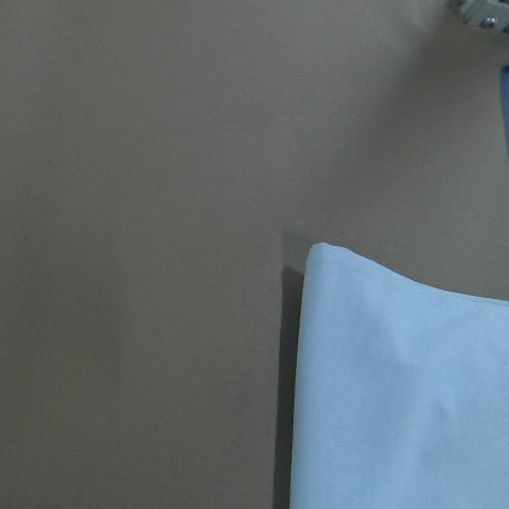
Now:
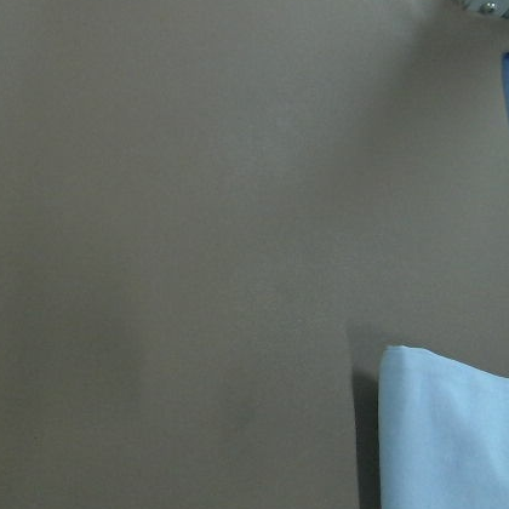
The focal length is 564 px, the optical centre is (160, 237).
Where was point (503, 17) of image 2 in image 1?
[503, 31]
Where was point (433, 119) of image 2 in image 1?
[430, 130]
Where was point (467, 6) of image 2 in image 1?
[468, 21]
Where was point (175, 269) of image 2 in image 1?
[178, 271]
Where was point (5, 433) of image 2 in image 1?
[21, 417]
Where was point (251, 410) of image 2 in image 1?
[246, 402]
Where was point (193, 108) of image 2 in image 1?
[199, 120]
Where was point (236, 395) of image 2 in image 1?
[233, 389]
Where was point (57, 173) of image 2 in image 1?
[71, 182]
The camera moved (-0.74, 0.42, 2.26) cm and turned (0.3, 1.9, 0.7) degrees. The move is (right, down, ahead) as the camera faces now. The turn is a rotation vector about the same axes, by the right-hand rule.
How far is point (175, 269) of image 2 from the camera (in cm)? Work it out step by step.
Match in image 1: (178, 271)
Lens distortion: small
Corrected for the turn = (178, 271) rotated by (-0.3, -1.9, -0.7) degrees = (160, 274)
Parallax in x = 160 - 175 = -15 px
Pixels from centre = 160 - 160 = 0 px
Depth = (focal length * move right - pixels from centre * move ahead) / parallax = (564 * (-0.74) - 0 * 2.26) / (-15) = (-417.36 - 0) / (-15) = -417.36 / (-15) = 27.8 cm
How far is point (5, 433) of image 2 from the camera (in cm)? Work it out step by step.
Match in image 1: (21, 417)
Lens distortion: small
Corrected for the turn = (21, 417) rotated by (-0.3, -1.9, -0.7) degrees = (3, 424)
Parallax in y = 424 - 433 = -9 px, too small to triangulate
Depth ~ 22.9 cm
